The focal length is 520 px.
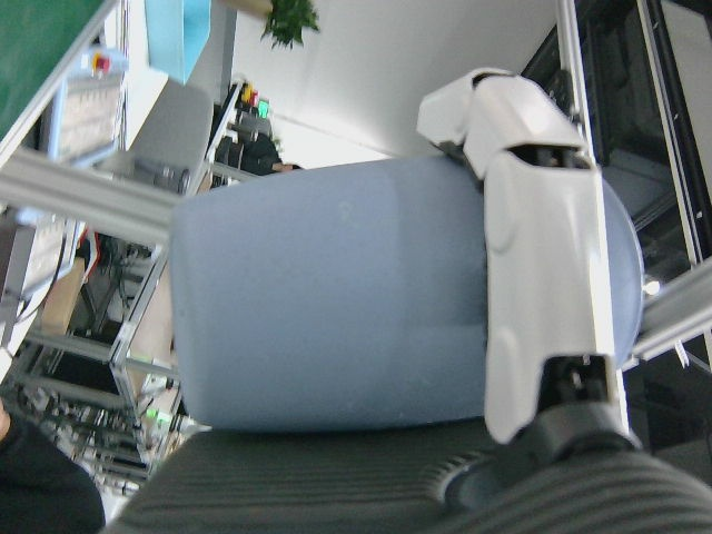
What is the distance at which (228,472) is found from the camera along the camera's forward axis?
9.6 centimetres

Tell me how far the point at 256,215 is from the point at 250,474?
52mm

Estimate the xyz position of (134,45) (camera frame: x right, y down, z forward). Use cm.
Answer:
(-44.3, -44.8, 102.0)

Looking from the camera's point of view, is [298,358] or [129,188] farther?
[129,188]

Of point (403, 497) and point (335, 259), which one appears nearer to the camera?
point (403, 497)

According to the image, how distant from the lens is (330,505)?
8.5 centimetres

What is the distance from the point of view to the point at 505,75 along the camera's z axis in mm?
110

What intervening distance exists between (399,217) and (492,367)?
0.039 meters

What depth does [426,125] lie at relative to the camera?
0.121 meters

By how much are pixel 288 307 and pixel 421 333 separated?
2.8cm

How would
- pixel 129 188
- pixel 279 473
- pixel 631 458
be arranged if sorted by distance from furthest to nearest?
1. pixel 129 188
2. pixel 279 473
3. pixel 631 458

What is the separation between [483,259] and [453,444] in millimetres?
38

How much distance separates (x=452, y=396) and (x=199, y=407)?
5.5cm

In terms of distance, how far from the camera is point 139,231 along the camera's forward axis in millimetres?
582

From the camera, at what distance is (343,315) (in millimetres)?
105

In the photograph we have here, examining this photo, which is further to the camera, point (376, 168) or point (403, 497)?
point (376, 168)

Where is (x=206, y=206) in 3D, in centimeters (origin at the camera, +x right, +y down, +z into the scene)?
(-3.3, -1.4, 11.4)

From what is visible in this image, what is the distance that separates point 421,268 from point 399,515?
4.7cm

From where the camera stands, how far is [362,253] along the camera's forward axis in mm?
107

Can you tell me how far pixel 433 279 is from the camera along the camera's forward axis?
0.106 metres

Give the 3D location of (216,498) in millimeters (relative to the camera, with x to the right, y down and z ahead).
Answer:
(-24, 39, 88)

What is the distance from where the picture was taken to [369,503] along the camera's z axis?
0.085 meters

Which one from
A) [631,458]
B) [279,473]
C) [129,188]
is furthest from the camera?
[129,188]
